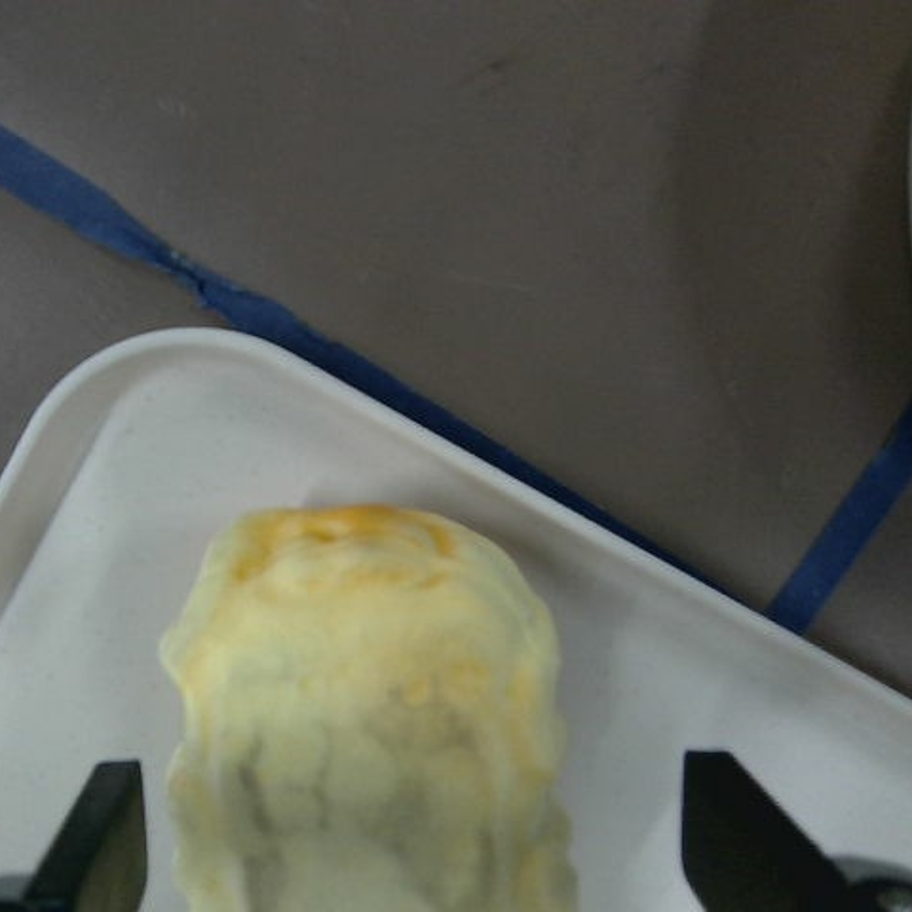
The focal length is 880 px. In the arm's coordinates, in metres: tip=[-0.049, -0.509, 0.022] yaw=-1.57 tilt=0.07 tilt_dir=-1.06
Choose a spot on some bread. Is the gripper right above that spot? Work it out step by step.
Bread: pixel (361, 654)
Going straight down, the gripper lands at: (407, 774)
Error right in the picture ≈ -0.009 m
Error up in the picture ≈ 0.028 m
Picture right, in the arm's axes = (cos(yaw), sin(yaw)) = (cos(-1.57), sin(-1.57)) = (0.001, -1.000)
Picture up, in the arm's axes = (-sin(yaw), cos(yaw)) = (1.000, 0.001)
Move = error right · picture right + error up · picture up = -0.009 · (0.001, -1.000) + 0.028 · (1.000, 0.001) = (0.028, 0.009) m
Target = tip + move = (-0.049, -0.509) + (0.028, 0.009) = (-0.021, -0.500) m
Distance to move = √(0.028² + 0.009²) = 0.029 m
Lined up (within 0.02 m)? 0.029 ≥ 0.02, so no
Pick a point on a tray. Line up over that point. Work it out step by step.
Tray: pixel (183, 428)
Going straight down, the gripper lands at: (407, 774)
Error right in the picture ≈ -0.040 m
Error up in the picture ≈ 0.063 m
Picture right, in the arm's axes = (cos(yaw), sin(yaw)) = (cos(-1.57), sin(-1.57)) = (0.001, -1.000)
Picture up, in the arm's axes = (-sin(yaw), cos(yaw)) = (1.000, 0.001)
Move = error right · picture right + error up · picture up = -0.040 · (0.001, -1.000) + 0.063 · (1.000, 0.001) = (0.063, 0.040) m
Target = tip + move = (-0.049, -0.509) + (0.063, 0.040) = (0.014, -0.469) m
Distance to move = √(0.063² + 0.040²) = 0.075 m
Lined up before the move (within 0.02 m)? 0.075 ≥ 0.02, so no
